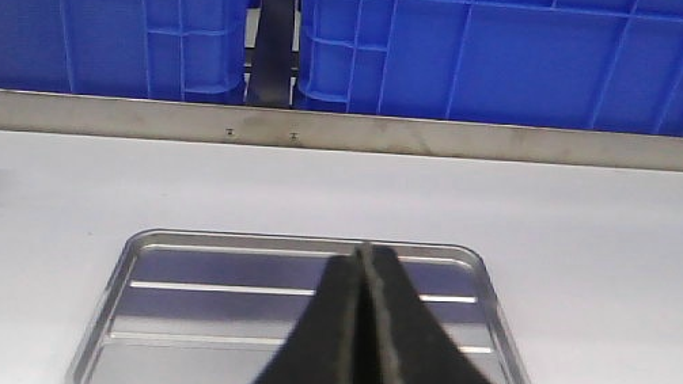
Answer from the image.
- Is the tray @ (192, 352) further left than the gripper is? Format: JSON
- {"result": true}
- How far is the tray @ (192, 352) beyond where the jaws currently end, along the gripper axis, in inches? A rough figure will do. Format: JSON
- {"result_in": 7}
